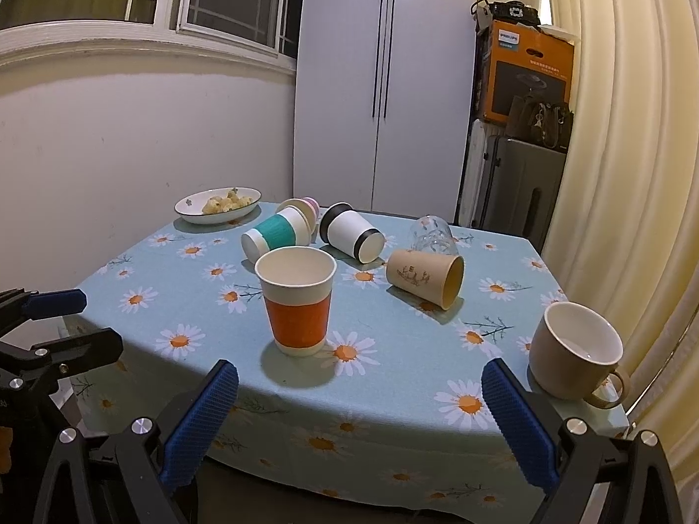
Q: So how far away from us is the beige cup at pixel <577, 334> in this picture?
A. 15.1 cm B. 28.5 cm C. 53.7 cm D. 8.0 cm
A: B.
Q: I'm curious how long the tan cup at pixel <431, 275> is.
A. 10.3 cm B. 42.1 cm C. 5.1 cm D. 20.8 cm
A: A.
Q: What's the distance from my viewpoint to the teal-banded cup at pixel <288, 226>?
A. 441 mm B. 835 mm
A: A.
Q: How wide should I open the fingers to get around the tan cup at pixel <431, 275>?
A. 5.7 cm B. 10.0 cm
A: A.
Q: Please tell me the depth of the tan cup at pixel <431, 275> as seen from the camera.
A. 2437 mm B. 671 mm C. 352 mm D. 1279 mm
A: C.
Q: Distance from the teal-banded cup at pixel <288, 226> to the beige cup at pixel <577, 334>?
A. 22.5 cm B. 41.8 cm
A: B.
